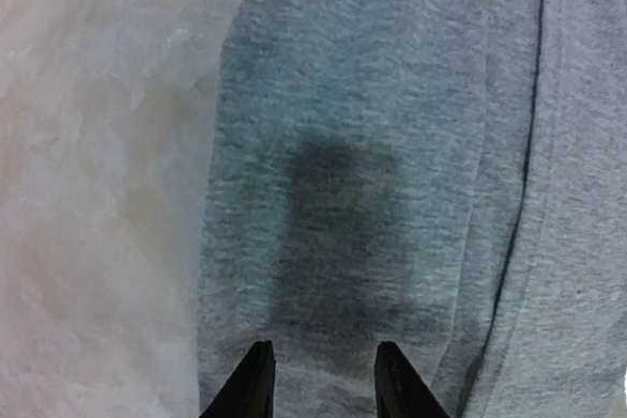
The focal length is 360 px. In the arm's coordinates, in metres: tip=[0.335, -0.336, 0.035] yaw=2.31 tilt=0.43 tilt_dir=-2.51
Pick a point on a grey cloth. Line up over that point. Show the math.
Grey cloth: pixel (439, 175)
Going straight down, the gripper lands at: (320, 320)
Gap right in the picture ≈ 0.042 m
Gap up in the picture ≈ 0.051 m
Picture right, in the arm's axes = (cos(yaw), sin(yaw)) = (cos(2.31), sin(2.31)) = (-0.674, 0.739)
Picture up, in the arm's axes = (-sin(yaw), cos(yaw)) = (-0.739, -0.674)
Move = gap right · picture right + gap up · picture up = 0.042 · (-0.674, 0.739) + 0.051 · (-0.739, -0.674) = (-0.066, -0.003) m
New position = tip + move = (0.335, -0.336) + (-0.066, -0.003) = (0.269, -0.339) m
Distance to move = √((-0.066)² + (-0.003)²) = 0.066 m
Lined up already (within 0.02 m)? 0.066 ≥ 0.02, so no
